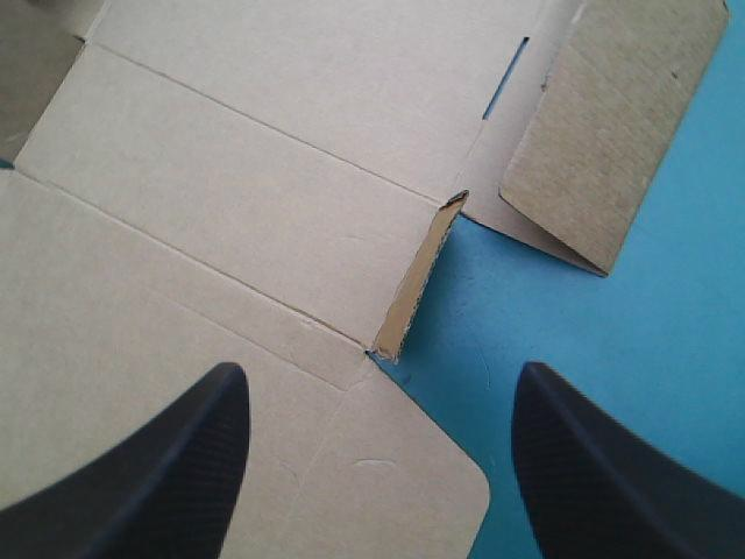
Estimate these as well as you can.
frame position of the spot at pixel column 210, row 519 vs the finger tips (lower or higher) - lower
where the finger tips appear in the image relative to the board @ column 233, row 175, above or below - below
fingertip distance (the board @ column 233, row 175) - 0.282 meters
